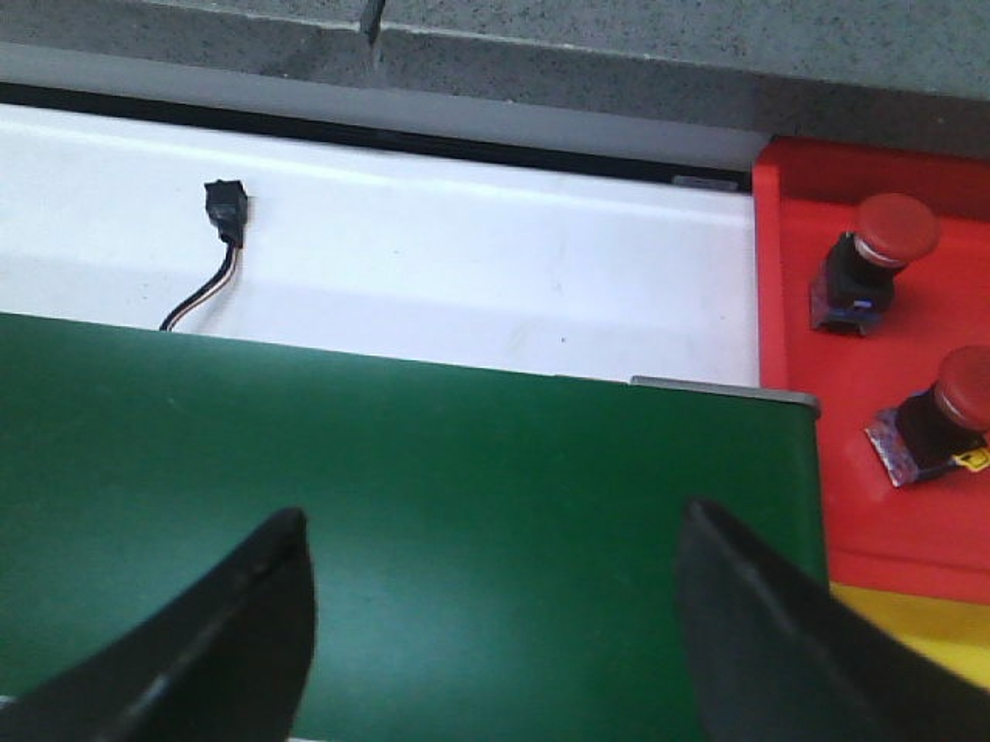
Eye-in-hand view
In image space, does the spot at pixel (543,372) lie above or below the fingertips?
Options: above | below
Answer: above
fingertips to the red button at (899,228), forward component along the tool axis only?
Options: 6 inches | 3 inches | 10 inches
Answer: 10 inches
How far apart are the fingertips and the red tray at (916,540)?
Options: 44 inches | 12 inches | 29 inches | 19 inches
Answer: 12 inches
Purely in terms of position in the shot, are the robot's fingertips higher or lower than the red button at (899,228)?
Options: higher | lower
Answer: lower
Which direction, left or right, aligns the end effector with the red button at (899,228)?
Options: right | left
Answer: right
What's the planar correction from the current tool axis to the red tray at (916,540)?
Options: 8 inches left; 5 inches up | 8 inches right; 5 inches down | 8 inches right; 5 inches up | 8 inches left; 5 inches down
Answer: 8 inches right; 5 inches down
